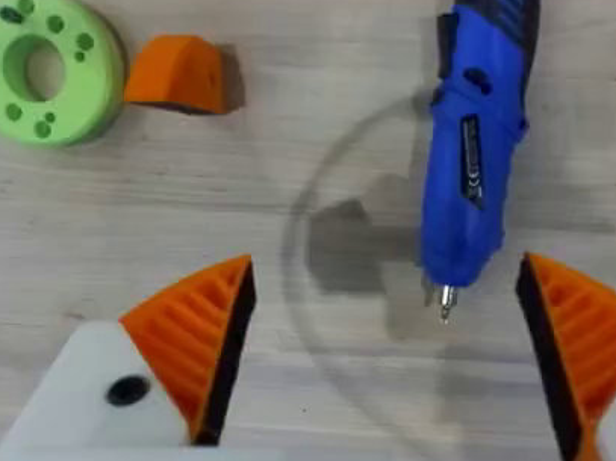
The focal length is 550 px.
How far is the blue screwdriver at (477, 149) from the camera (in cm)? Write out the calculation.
True size ≈ 4.4 cm
Opposite edges: (430, 146), (511, 152)
Apparent size = sqrt((511 - 430)^2 + (152 - 146)^2) = 81 px
Depth = focal length * true size / apparent size = 550 * 4.4 / 81 = 29.9 cm
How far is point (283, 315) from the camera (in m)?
0.36
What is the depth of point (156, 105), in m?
0.27
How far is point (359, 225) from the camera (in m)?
0.35
